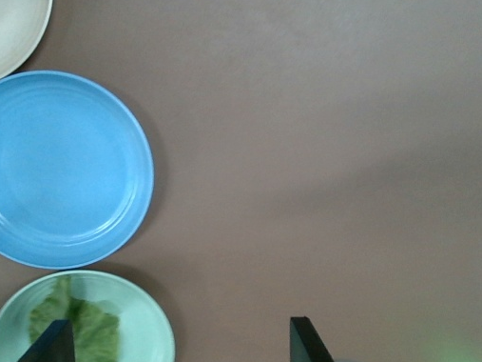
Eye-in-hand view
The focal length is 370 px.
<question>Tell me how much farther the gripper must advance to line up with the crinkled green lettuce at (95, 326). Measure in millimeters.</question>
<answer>237 mm in the pointing direction.</answer>
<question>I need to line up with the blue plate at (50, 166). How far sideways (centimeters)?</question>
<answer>It comes to 15 cm left.</answer>
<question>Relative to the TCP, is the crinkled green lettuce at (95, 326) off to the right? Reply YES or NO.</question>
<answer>NO</answer>
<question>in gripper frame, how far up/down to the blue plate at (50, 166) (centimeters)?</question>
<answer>It's 6 cm up.</answer>
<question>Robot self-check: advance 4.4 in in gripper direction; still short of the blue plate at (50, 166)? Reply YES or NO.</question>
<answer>YES</answer>
